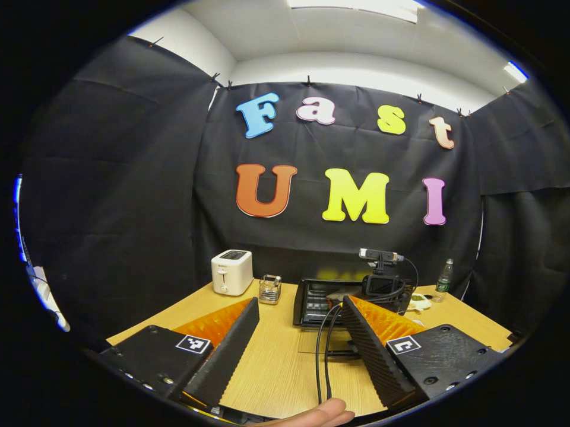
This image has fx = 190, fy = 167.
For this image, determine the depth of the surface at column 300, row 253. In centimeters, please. Somewhere near 84 centimetres.
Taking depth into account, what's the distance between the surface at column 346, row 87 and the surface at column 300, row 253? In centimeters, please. approx 114 centimetres
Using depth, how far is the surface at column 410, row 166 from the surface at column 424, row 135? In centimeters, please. About 29 centimetres.
